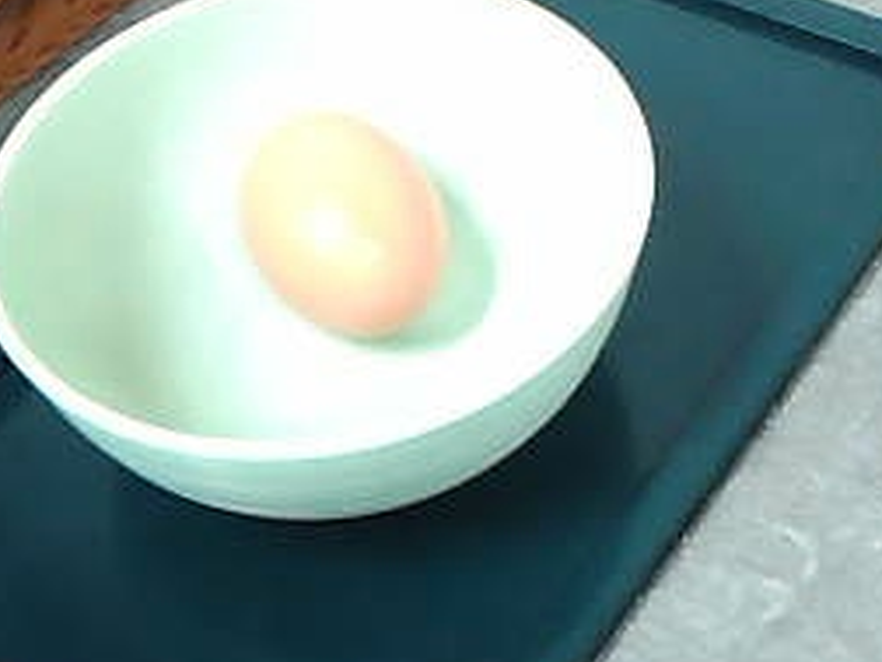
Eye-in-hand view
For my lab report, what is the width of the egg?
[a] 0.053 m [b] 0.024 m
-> a
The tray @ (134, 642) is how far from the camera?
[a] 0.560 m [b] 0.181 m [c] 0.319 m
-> c
